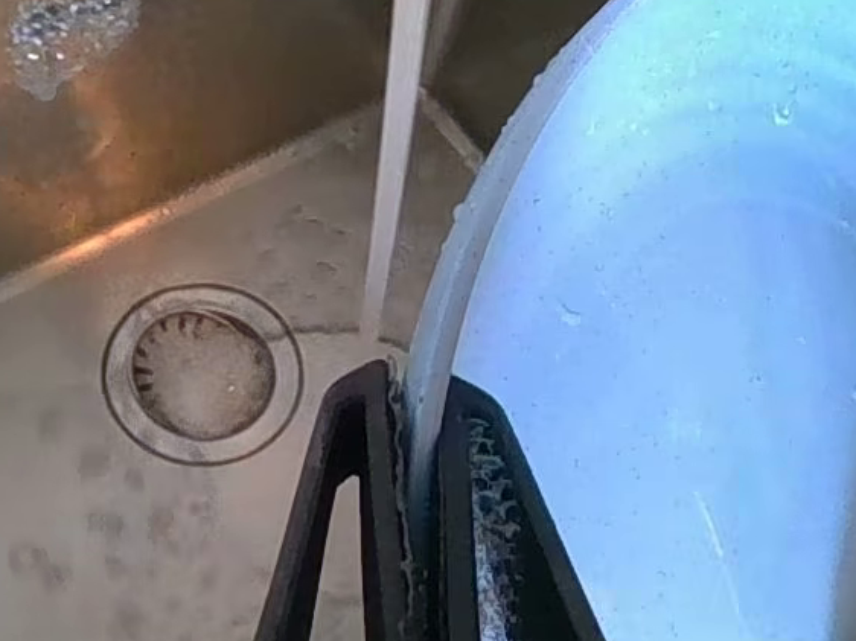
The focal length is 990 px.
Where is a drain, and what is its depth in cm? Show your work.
Pixel: (201, 352)
Edges: (104, 374), (299, 374)
Apparent size = 299 - 104 = 195 px
Actual size ≈ 11.4 cm
Distance from the camera = focal length · actual size / apparent size = 990 · 11.4 / 195 = 57.9 cm
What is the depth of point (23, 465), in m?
0.550
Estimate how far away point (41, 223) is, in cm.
56.1
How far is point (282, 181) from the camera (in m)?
0.636
